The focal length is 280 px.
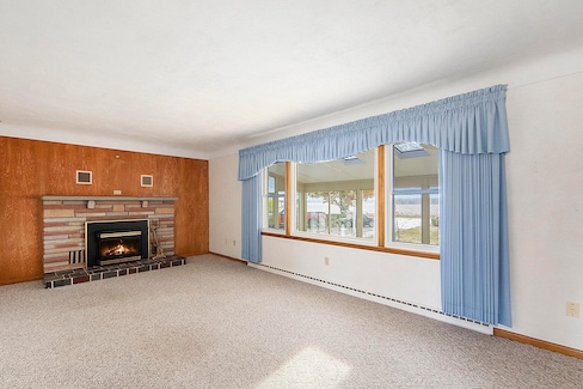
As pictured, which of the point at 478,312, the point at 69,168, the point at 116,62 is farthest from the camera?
the point at 69,168

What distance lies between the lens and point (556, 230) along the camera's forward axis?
2.49m

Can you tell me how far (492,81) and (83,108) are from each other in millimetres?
4417

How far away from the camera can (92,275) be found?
410 centimetres

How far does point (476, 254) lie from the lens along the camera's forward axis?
2.74 metres

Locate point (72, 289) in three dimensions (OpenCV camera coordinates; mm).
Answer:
(-3068, 1316, 3689)

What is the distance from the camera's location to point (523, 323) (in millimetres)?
2595

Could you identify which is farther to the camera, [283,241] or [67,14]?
[283,241]

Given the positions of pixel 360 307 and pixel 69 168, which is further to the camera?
pixel 69 168

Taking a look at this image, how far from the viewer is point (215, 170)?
20.5 feet

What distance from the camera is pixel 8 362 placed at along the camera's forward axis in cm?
196

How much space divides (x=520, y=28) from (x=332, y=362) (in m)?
2.68

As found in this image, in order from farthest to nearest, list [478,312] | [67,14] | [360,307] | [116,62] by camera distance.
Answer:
[360,307] → [478,312] → [116,62] → [67,14]

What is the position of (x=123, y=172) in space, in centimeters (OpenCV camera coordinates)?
(-316, -40, 510)

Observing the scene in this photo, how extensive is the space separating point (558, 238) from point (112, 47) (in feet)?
12.5

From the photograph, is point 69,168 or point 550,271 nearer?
point 550,271

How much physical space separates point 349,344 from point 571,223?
2017mm

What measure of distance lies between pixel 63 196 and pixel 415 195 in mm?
5053

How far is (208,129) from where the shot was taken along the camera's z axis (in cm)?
444

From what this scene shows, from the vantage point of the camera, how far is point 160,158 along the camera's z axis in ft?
18.4

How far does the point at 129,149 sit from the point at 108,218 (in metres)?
1.35

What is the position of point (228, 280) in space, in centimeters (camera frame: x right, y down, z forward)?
(-99, 133, 430)

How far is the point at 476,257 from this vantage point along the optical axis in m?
2.74
